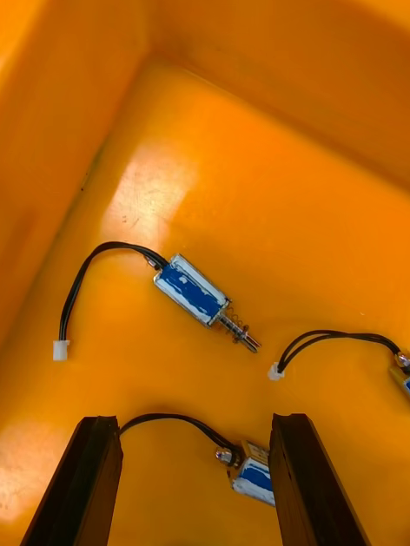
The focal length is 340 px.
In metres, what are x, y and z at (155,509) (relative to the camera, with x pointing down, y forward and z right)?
(0.106, 0.154, -0.022)

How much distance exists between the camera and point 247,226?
0.497 feet

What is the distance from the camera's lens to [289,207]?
0.500 ft

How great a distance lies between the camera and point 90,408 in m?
0.150

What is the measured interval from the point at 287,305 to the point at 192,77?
0.357 ft

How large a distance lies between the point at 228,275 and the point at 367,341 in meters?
0.071

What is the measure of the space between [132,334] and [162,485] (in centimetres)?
7.0

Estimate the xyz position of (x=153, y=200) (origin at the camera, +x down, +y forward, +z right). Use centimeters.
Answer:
(-3.2, 14.8, -2.3)

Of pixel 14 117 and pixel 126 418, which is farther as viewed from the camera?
pixel 126 418

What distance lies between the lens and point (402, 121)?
119 mm

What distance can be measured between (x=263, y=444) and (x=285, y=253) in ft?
0.286

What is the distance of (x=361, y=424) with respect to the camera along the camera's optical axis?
0.159m

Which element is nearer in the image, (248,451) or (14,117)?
(14,117)

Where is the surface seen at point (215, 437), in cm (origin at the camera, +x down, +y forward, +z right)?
(7.3, 15.1, 0.5)

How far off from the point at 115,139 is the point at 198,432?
0.442 feet

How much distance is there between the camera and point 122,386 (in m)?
0.150

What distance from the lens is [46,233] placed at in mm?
136

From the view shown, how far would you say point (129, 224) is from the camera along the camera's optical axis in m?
0.148

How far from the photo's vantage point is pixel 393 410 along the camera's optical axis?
160 millimetres

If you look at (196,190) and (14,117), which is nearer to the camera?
(14,117)

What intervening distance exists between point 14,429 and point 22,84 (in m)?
0.137
